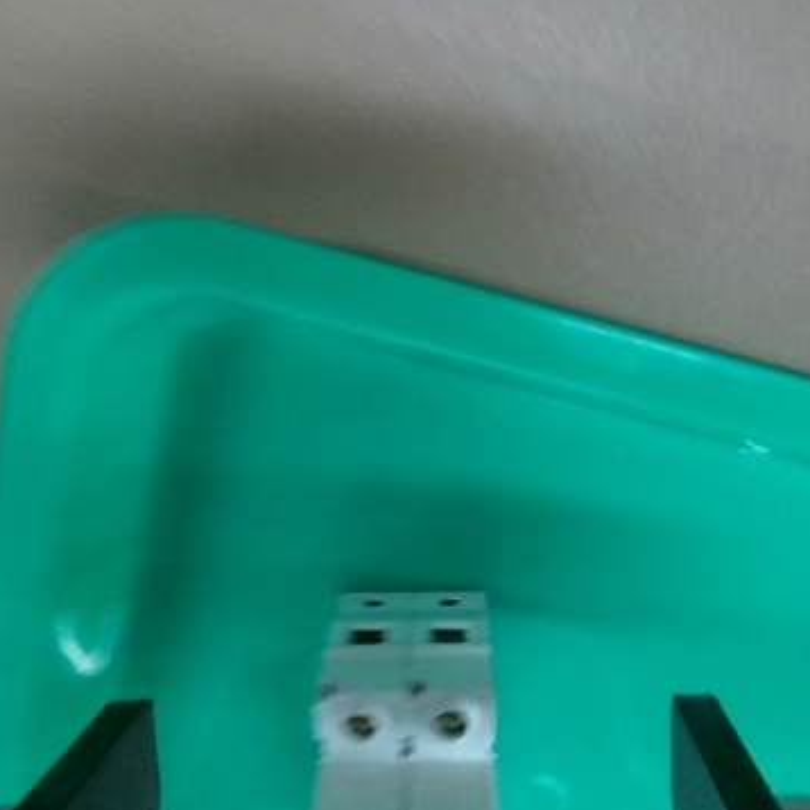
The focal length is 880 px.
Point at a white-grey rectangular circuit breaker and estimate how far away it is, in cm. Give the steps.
Position in the image: (403, 788)
Edge pixels: (320, 762), (494, 762)
Size in pixels = 494 - 320 = 174 px
Actual size ≈ 3.3 cm
Depth = focal length * actual size / size in pixels = 880 * 3.3 / 174 = 16.7 cm
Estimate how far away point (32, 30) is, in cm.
16.8
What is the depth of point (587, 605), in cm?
20.8
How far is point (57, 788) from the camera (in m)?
0.12
